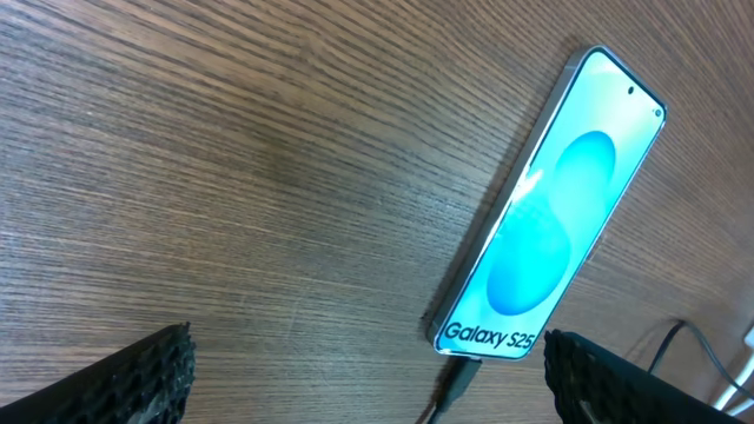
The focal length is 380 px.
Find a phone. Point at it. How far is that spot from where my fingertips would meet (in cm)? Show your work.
Where the fingertips would meet: at (374, 348), depth ≈ 9.5 cm
Phone: at (601, 121), depth ≈ 16.3 cm
Forward = object depth - fingertip depth = 16.3 - 9.5 = 6.8 cm
Right of the fingertips ≈ 9.7 cm
Down from the fingertips ≈ -7.3 cm
Straight-line distance = √(forward² + right² + down²) = √(6.8² + 9.7² + (-7.3)²) = 13.9 cm
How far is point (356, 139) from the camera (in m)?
0.127
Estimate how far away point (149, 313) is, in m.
0.119
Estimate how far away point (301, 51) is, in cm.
11.0
